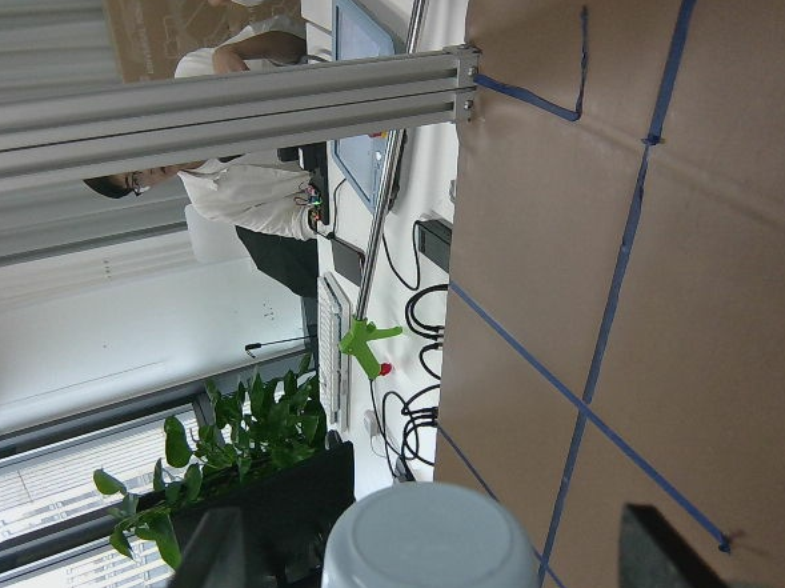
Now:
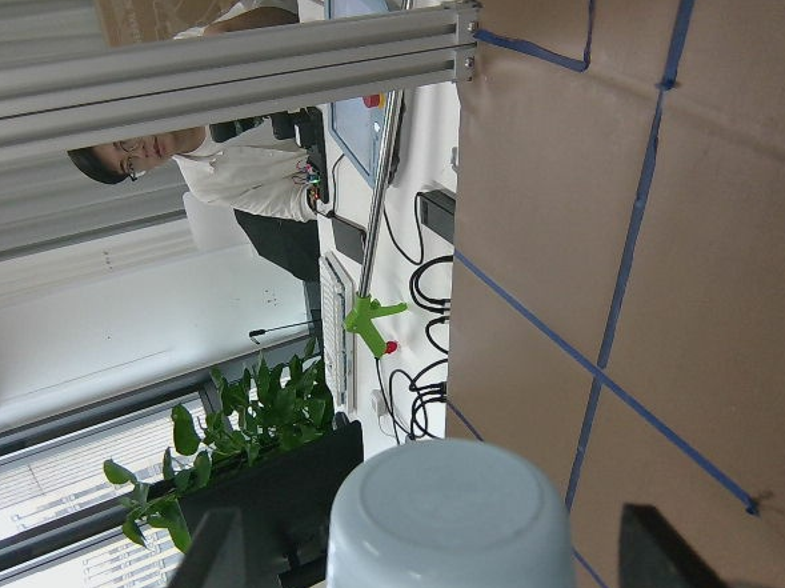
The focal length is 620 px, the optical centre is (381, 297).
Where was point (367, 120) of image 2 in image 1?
[369, 149]
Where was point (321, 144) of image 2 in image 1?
[324, 168]
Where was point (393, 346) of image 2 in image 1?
[388, 368]
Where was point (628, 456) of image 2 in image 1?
[610, 489]
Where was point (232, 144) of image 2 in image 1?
[236, 163]
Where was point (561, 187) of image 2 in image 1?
[552, 228]
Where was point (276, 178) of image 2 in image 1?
[278, 197]
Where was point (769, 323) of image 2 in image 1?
[743, 369]
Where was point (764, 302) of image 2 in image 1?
[738, 349]
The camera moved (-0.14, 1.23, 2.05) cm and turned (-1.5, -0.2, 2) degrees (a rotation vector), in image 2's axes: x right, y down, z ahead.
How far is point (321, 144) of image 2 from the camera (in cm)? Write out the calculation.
Same point in image 1: (324, 168)
Lens distortion: small
Corrected for the turn = (324, 168) rotated by (1.5, 0.2, -2) degrees = (321, 153)
Parallax in y = 153 - 144 = 9 px, too small to triangulate
Depth by eye ≈ 122.4 cm
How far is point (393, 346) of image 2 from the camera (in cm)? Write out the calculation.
Same point in image 1: (388, 368)
Lens distortion: small
Corrected for the turn = (388, 368) rotated by (1.5, 0.2, -2) degrees = (392, 351)
Parallax in y = 351 - 346 = 5 px, too small to triangulate
Depth by eye ≈ 116.6 cm
